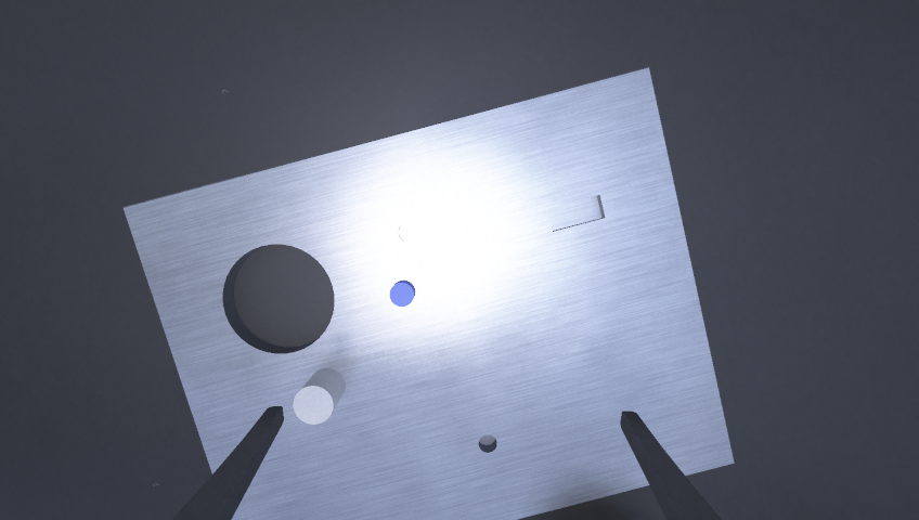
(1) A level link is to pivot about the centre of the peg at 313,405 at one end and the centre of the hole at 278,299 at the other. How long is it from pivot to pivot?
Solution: 0.04 meters.
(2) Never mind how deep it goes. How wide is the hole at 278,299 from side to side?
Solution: 0.04 meters.
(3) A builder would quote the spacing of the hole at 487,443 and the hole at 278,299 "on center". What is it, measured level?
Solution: 0.10 meters.
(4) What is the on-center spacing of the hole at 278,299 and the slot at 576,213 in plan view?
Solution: 0.12 meters.
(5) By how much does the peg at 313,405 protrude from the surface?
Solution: 0.02 meters.
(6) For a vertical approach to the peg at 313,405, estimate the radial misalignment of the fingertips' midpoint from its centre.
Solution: 0.05 meters.
